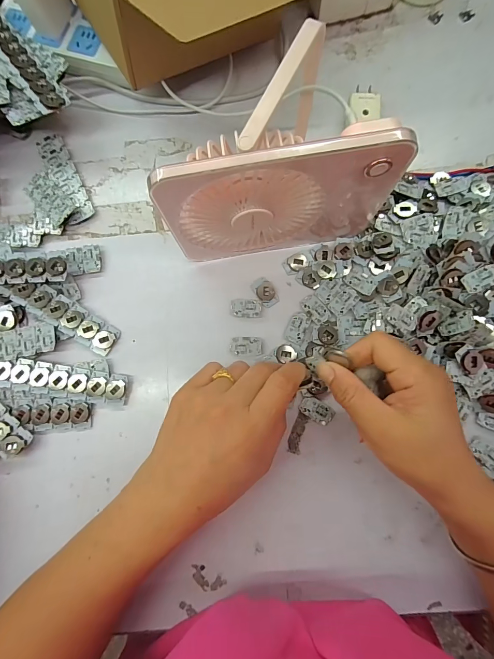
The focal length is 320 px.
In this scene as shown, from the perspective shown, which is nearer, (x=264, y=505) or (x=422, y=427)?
(x=422, y=427)

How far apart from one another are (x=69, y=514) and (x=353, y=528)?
10.23 inches

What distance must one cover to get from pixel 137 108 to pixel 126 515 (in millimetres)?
407

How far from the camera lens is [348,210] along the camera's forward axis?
31.9cm

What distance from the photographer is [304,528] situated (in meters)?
0.285

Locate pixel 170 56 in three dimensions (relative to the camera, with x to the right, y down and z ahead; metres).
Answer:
(-0.077, -0.275, 0.319)

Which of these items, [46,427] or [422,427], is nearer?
[422,427]

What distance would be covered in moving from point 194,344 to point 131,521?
6.02 inches

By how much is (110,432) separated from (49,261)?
0.567ft

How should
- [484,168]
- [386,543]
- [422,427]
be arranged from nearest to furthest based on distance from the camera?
[422,427] < [386,543] < [484,168]

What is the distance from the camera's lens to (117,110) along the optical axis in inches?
14.06

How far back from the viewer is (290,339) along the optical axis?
1.004 feet

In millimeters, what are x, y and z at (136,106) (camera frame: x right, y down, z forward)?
(-126, -253, 360)

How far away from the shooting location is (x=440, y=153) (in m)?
0.333

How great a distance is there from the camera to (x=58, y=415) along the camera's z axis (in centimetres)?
30.0

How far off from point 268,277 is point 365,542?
258mm

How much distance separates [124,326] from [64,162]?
0.638 ft

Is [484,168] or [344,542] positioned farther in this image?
[484,168]

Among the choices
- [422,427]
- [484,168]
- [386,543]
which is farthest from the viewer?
[484,168]

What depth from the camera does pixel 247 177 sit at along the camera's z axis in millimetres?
241

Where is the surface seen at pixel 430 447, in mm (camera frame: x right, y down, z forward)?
(117, 75, 202)

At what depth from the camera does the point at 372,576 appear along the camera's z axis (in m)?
0.277

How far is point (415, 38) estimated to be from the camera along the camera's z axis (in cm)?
35.6
